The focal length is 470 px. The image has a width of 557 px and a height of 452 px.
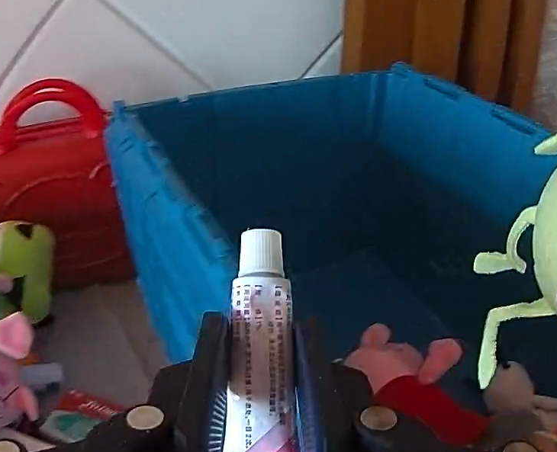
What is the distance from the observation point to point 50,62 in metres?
0.62

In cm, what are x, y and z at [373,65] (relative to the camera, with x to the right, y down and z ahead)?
(16.5, -27.4, 76.3)

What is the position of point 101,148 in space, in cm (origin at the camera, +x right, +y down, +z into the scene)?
(-22.8, -10.0, 57.0)

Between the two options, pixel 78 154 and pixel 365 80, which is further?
pixel 365 80

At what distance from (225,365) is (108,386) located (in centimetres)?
47.3

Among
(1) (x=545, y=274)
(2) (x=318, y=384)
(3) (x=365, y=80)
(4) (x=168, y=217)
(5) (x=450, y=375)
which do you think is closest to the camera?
(2) (x=318, y=384)

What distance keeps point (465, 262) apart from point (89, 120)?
20.68 inches

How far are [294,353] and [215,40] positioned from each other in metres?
0.71

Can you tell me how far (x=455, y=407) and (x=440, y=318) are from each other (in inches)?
8.61

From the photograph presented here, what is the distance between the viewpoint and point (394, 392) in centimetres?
44.2

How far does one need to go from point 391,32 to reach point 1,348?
2.432 ft

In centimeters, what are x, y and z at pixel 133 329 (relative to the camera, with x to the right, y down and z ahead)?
(-18.9, 13.8, 58.9)

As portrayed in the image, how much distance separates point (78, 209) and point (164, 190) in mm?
316

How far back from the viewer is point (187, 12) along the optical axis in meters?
0.68

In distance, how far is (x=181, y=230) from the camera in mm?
289

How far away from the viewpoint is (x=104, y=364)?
0.54 metres

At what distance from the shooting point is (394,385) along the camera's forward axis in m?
0.45

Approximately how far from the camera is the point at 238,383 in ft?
0.35

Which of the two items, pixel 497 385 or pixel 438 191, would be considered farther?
pixel 438 191

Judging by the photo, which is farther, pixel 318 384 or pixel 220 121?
pixel 220 121

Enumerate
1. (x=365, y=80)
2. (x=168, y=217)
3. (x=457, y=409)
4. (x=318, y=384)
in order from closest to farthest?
1. (x=318, y=384)
2. (x=168, y=217)
3. (x=457, y=409)
4. (x=365, y=80)

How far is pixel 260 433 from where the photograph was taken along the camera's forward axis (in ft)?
0.33

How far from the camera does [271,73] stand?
2.652 ft
